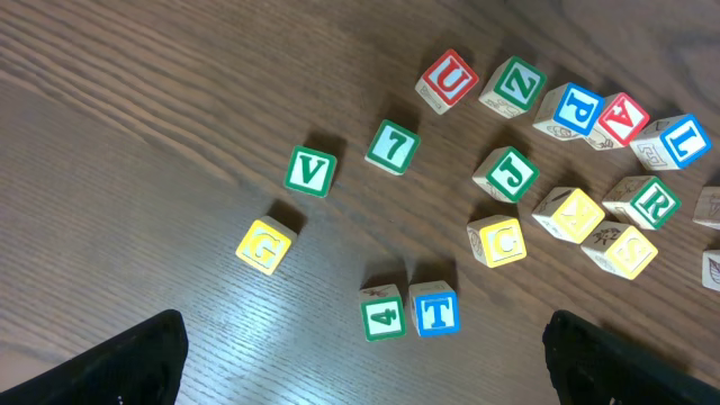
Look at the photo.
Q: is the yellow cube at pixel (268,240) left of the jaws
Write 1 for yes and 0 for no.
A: 1
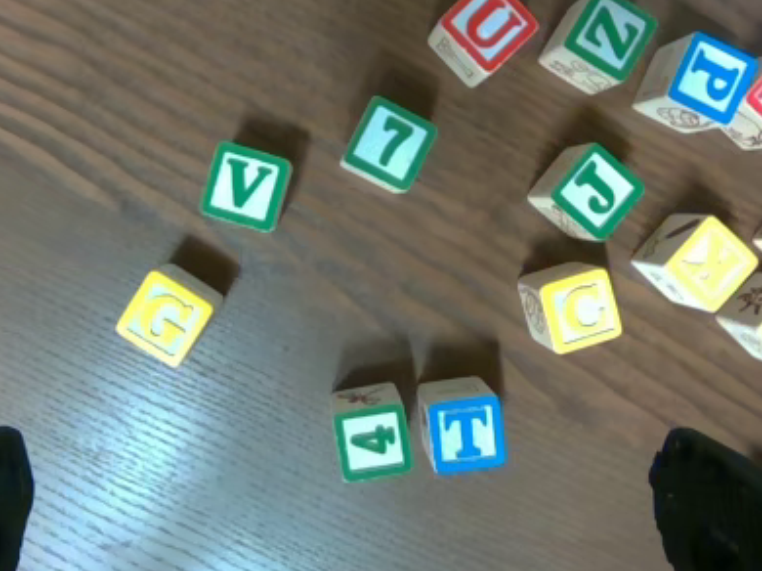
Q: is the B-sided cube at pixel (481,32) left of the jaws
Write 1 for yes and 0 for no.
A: 0
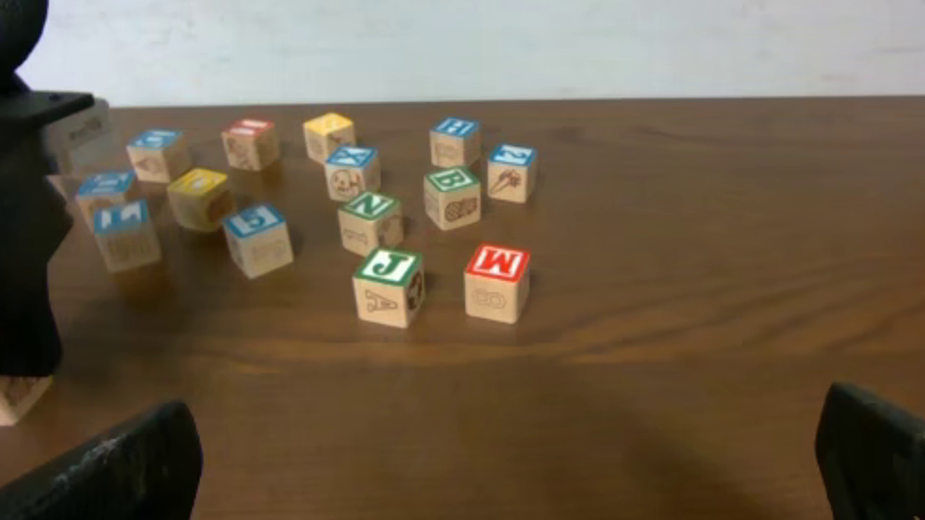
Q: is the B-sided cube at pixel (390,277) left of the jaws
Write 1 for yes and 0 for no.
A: 1
